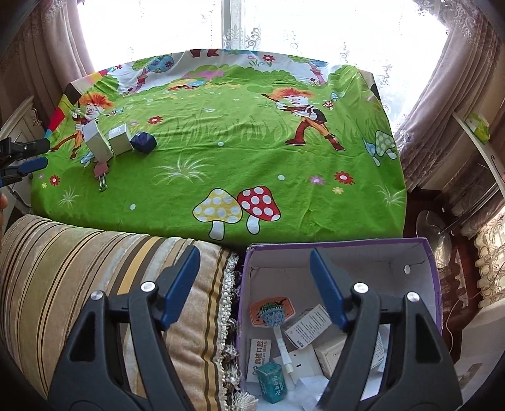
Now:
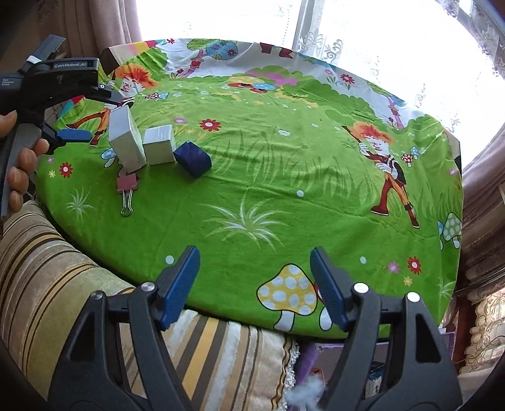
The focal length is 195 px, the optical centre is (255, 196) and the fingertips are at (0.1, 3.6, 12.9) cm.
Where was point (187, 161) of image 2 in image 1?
[140, 144]
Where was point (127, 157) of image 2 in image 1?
[99, 152]
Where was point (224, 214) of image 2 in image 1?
[167, 169]
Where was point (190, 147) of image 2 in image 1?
[141, 134]
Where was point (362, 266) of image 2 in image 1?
[281, 182]
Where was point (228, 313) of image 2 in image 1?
[172, 230]
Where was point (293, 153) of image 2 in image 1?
[215, 121]
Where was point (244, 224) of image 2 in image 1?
[180, 171]
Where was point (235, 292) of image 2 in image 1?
[177, 215]
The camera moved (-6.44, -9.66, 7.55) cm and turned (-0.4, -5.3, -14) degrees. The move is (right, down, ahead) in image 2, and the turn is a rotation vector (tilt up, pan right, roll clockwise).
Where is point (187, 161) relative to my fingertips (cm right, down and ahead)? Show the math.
In image 1: (140, 144)
Lens distortion: too large to triangulate
Depth ≈ 23.4 cm
Right of the camera ≈ -8.6 cm
Down from the camera ≈ -4.3 cm
From the fingertips = (right, down, depth) − fingertips = (-8.6, -4.3, 23.4) − (0.1, 3.6, 12.9) = (-8.7, -7.9, 10.5) cm
Is that point where the fingertips would close? no
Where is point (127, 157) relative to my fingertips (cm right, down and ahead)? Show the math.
In image 1: (99, 152)
Lens distortion: too large to triangulate
Depth ≈ 21.7 cm
Right of the camera ≈ -17.2 cm
Down from the camera ≈ -5.2 cm
From the fingertips = (right, down, depth) − fingertips = (-17.2, -5.2, 21.7) − (0.1, 3.6, 12.9) = (-17.3, -8.8, 8.8) cm
Is that point where the fingertips would close? no
